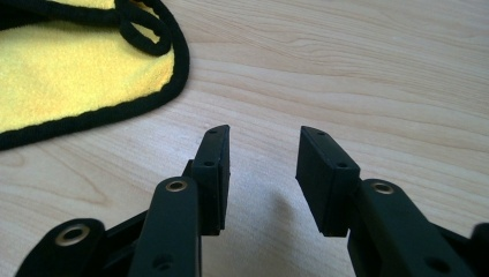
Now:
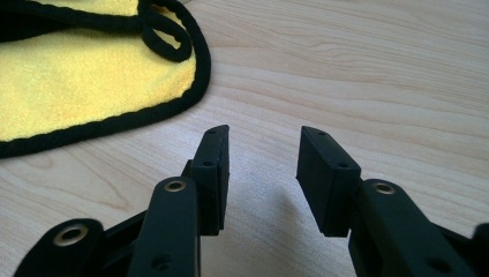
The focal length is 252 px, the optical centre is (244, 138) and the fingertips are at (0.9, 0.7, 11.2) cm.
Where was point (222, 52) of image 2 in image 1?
[200, 47]
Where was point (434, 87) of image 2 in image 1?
[401, 80]
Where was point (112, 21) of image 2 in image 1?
[88, 13]
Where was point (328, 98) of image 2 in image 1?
[304, 91]
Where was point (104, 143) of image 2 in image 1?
[80, 139]
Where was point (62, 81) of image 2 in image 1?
[34, 75]
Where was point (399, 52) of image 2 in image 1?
[370, 48]
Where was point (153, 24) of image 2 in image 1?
[132, 18]
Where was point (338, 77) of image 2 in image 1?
[314, 72]
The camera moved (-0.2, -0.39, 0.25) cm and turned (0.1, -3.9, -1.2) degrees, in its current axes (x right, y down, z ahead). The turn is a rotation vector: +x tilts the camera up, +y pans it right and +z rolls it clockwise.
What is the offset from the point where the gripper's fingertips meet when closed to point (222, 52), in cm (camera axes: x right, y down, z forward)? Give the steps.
Same point in image 1: (200, 47)
Lens distortion: small
Corrected for the turn = (200, 47) rotated by (-0.1, 3.9, 1.2) degrees = (219, 48)
Parallax in y = 48 - 52 = -4 px, too small to triangulate
Depth ≈ 17.6 cm
Right of the camera = (x - centre x) × depth / focal length = (222 - 244) × 17.6 / 252 = -1.5 cm
Down from the camera = (y - centre y) × depth / focal length = (52 - 138) × 17.6 / 252 = -6.0 cm
From the fingertips = (right, down, depth) - fingertips = (-1.5, -6.0, 17.6) - (0.9, 0.7, 11.2) = (-2.4, -6.7, 6.4) cm
Would closing now pinch that exact spot? no
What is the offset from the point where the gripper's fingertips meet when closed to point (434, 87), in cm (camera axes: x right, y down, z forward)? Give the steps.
Same point in image 1: (401, 80)
Lens distortion: small
Corrected for the turn = (401, 80) rotated by (-0.1, 3.9, 1.2) degrees = (427, 81)
Parallax in x = 427 - 434 = -7 px, too small to triangulate
Depth ≈ 16.1 cm
Right of the camera ≈ 12.3 cm
Down from the camera ≈ -3.3 cm
From the fingertips = (right, down, depth) - fingertips = (12.3, -3.3, 16.1) - (0.9, 0.7, 11.2) = (11.4, -4.0, 4.9) cm
Would closing now pinch that exact spot? no
